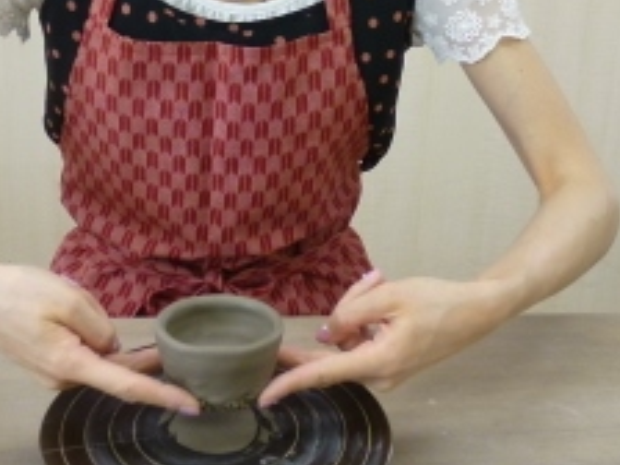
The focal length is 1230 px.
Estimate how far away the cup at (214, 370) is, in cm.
70.2
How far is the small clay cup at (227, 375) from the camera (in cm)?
70.2
